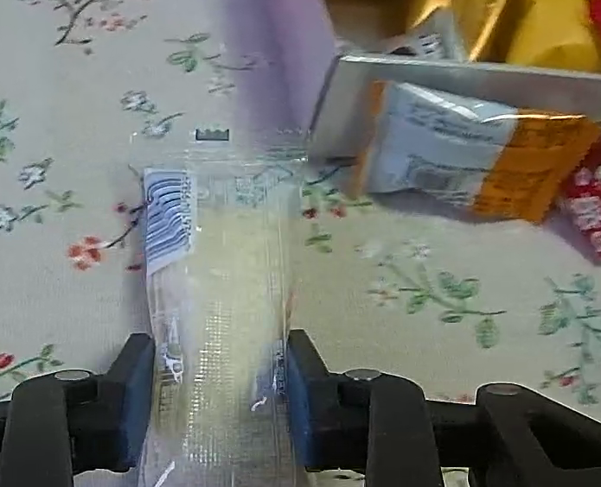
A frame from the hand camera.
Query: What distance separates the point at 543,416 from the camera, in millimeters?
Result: Roughly 91 mm
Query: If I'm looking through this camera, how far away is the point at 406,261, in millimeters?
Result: Roughly 202 mm
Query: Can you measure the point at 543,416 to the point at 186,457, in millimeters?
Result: Roughly 80 mm
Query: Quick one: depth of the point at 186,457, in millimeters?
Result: Roughly 137 mm
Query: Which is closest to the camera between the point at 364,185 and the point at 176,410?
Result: The point at 176,410
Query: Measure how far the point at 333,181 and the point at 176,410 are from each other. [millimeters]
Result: Roughly 100 mm
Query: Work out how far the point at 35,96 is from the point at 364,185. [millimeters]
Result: Roughly 116 mm
